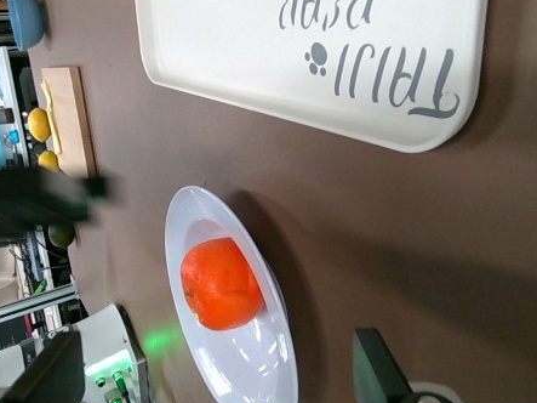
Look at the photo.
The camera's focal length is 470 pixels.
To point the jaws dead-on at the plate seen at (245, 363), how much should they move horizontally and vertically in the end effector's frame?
To center the plate seen at (245, 363) on the tool axis, the gripper moves 0.01 m to the right and 0.15 m down.

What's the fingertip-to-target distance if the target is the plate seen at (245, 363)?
My estimate: 0.29 m.

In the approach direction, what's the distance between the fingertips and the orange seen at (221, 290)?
0.19 m.

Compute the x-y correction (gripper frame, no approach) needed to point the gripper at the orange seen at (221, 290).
Move the gripper 0.01 m to the left and 0.06 m down.

